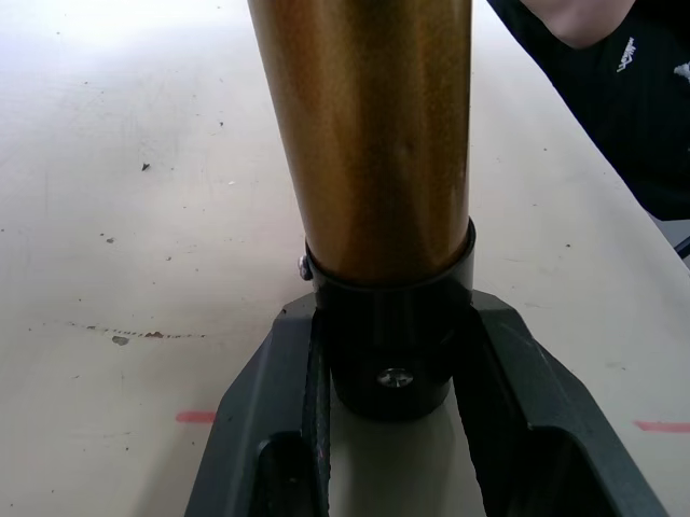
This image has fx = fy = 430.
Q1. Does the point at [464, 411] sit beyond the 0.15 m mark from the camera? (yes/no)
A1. No

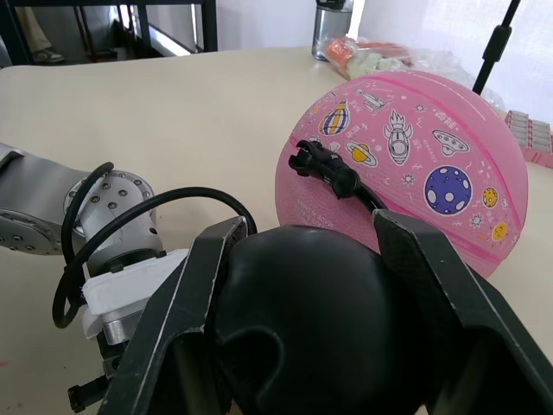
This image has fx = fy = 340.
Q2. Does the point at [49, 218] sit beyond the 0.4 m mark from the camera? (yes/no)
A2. No

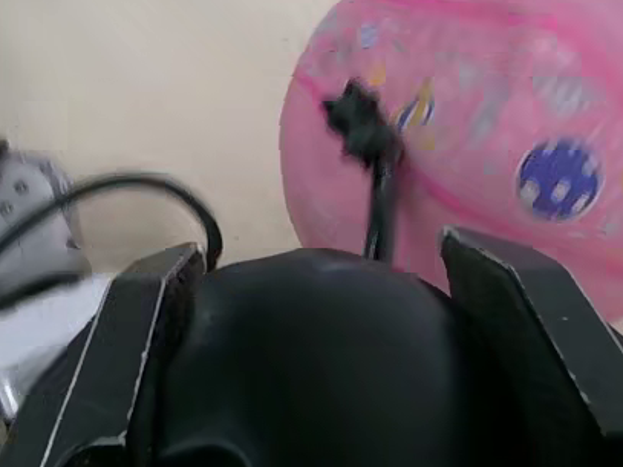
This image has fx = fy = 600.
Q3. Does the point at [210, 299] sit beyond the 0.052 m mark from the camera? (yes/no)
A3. Yes

